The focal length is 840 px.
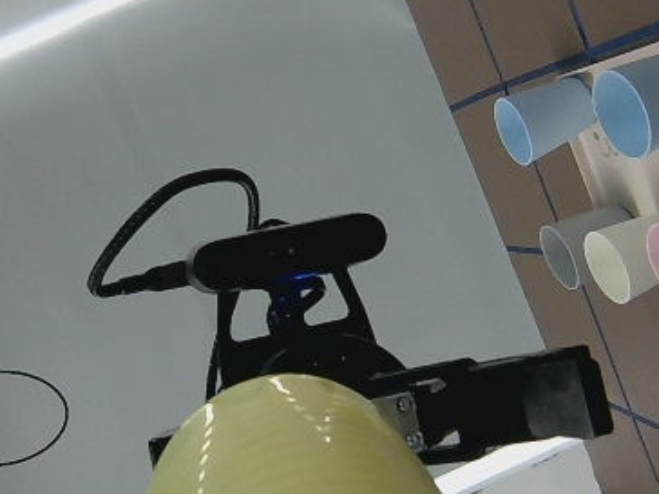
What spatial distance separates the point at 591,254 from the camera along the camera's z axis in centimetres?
85.9

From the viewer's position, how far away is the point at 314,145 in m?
2.450

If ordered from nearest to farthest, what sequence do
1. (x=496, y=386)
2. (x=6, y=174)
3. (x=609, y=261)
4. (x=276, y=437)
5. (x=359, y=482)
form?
(x=359, y=482) < (x=276, y=437) < (x=496, y=386) < (x=609, y=261) < (x=6, y=174)

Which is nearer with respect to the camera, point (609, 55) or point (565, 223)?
point (609, 55)

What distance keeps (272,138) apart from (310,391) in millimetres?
2270

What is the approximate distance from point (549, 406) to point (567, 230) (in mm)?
660

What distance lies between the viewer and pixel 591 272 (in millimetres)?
872

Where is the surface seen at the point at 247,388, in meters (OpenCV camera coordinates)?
(-0.019, 0.033, 0.197)

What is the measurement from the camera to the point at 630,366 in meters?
1.110

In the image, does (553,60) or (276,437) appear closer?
(276,437)

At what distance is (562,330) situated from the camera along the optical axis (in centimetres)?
129.3

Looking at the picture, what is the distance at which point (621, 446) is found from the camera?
127.2 cm

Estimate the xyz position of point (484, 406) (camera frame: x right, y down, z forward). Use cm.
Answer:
(5.6, 5.8, 31.0)

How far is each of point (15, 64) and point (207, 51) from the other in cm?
52.9

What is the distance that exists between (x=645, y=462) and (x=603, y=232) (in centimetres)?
52.6

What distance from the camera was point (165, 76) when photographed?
236.2cm

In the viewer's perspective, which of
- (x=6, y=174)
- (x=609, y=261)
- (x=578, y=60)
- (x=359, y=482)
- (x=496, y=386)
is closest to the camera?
(x=359, y=482)

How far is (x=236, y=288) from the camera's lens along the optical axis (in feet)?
1.156

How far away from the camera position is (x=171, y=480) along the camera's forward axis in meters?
0.172

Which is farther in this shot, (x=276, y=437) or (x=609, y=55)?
(x=609, y=55)

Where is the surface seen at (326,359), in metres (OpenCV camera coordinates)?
(-0.001, 0.044, 0.325)

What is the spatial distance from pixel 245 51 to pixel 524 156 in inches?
62.78

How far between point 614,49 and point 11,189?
1.883 metres
